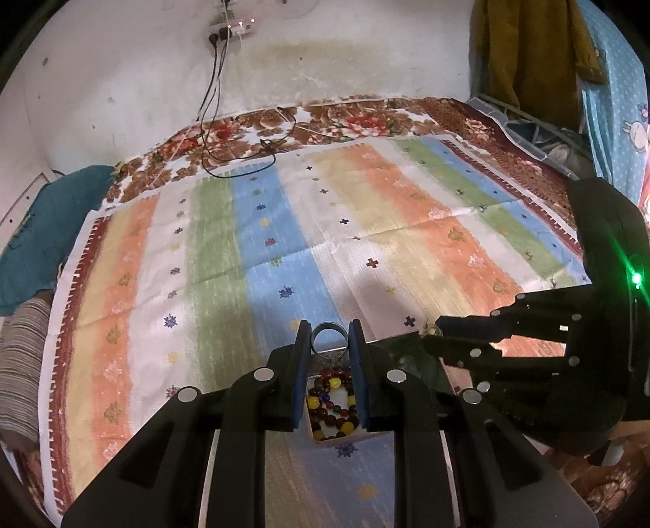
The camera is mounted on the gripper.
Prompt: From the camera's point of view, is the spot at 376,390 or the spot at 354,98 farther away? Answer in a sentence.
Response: My answer is the spot at 354,98.

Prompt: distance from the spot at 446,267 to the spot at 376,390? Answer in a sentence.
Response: My estimate is 369 millimetres.

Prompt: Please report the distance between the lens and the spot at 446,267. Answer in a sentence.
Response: Its depth is about 389 millimetres.

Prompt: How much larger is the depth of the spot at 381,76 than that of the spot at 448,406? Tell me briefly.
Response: Around 774 millimetres, I think.

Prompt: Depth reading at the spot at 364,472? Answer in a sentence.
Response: It's about 197 millimetres away.

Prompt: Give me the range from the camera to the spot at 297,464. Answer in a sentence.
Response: The spot at 297,464 sits about 205 millimetres away.

